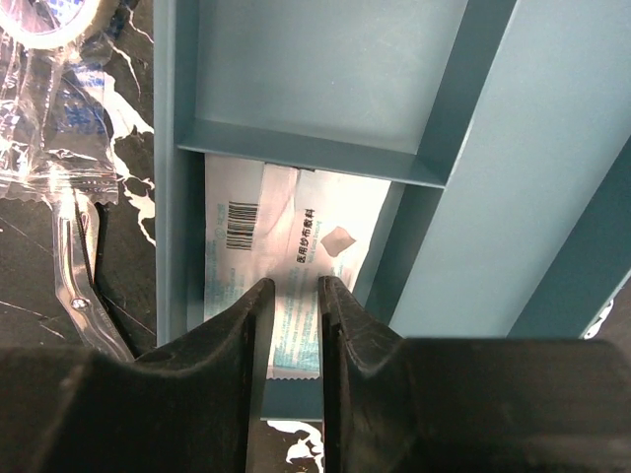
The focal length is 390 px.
- nearer of the point at (9, 184) and the point at (334, 316): point at (334, 316)
- the point at (291, 41) observed depth (mm): 108
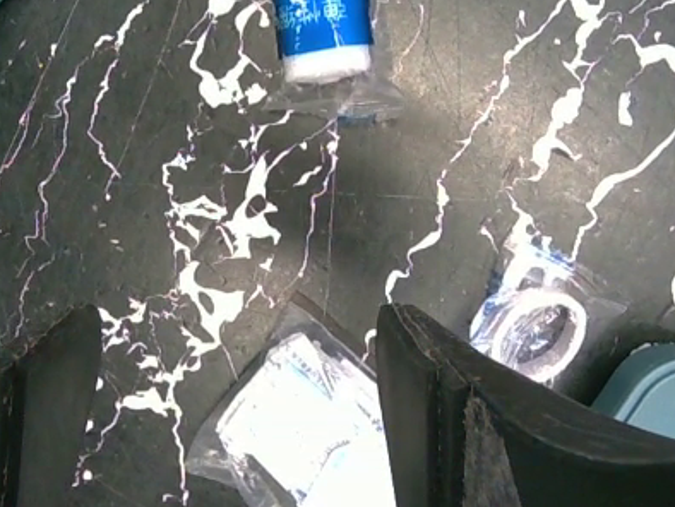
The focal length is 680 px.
- the point at (463, 326) observed depth (mm): 258
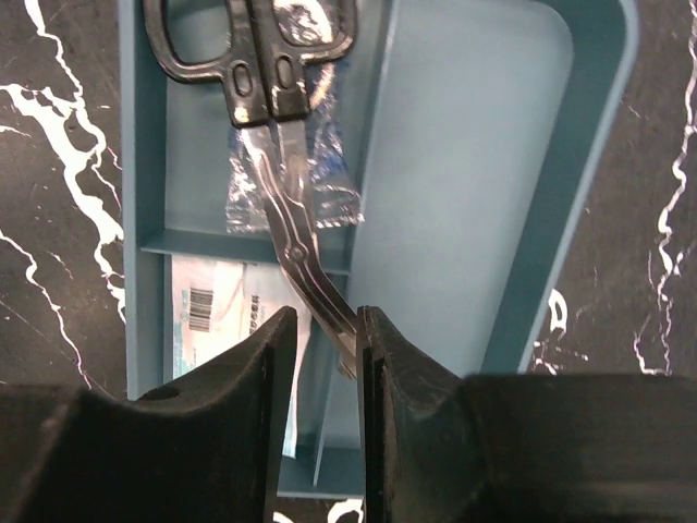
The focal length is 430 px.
- the point at (346, 241) observed depth (mm): 175
